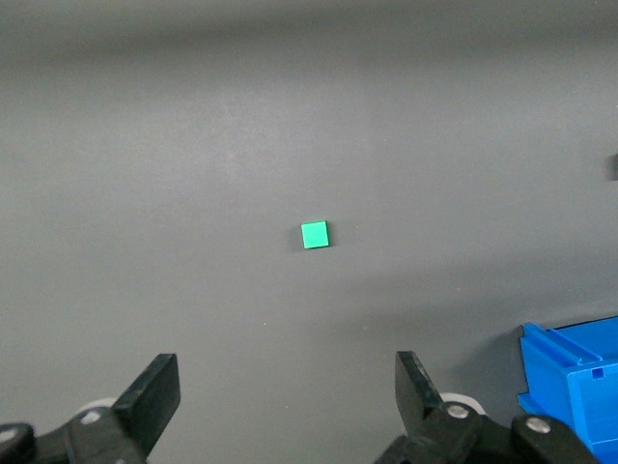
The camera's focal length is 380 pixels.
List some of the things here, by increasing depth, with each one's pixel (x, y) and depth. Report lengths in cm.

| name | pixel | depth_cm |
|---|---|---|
| blue plastic bin | [572, 371] | 45.4 |
| green cube | [315, 235] | 56.4 |

